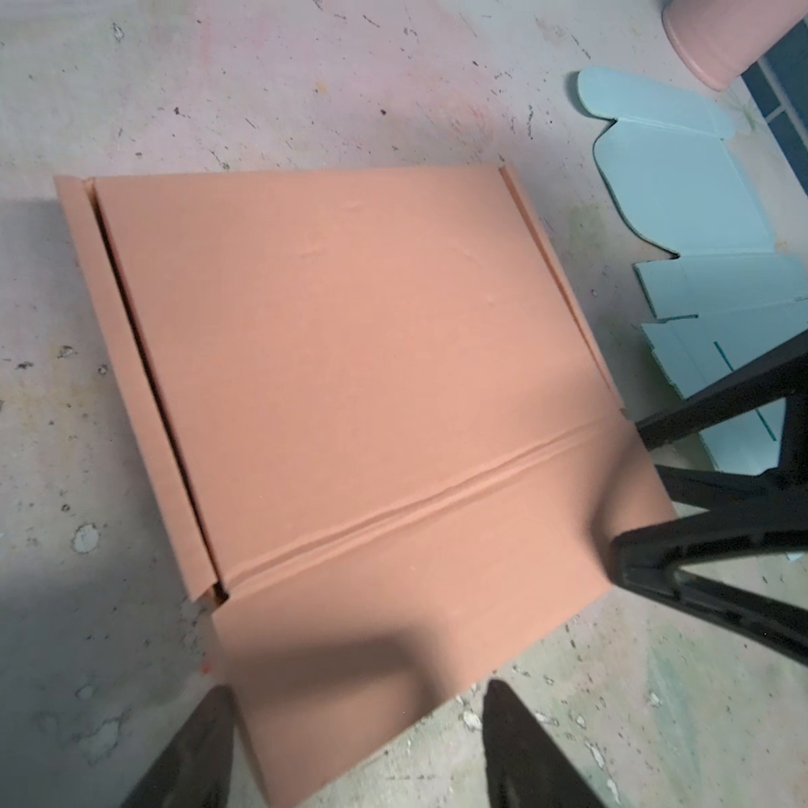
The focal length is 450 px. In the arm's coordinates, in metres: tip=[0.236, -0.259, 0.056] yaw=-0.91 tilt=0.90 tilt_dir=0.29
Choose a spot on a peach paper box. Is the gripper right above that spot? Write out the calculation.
Peach paper box: at (396, 458)
Where the gripper would land: (340, 701)
Offset right in the picture ~ 0.016 m
Offset up in the picture ~ 0.053 m
Picture right, in the arm's axes = (cos(yaw), sin(yaw)) = (cos(-0.91), sin(-0.91)) = (0.614, -0.790)
Picture up, in the arm's axes = (-sin(yaw), cos(yaw)) = (0.790, 0.614)
Move = offset right * picture right + offset up * picture up = 0.016 * (0.614, -0.790) + 0.053 * (0.790, 0.614) = (0.052, 0.020) m
New position = tip + move = (0.236, -0.259) + (0.052, 0.020) = (0.288, -0.239) m
Length of the move = sqrt(0.052**2 + 0.020**2) = 0.056 m
Lined up (within 0.02 m)? 0.056 >= 0.02, so no
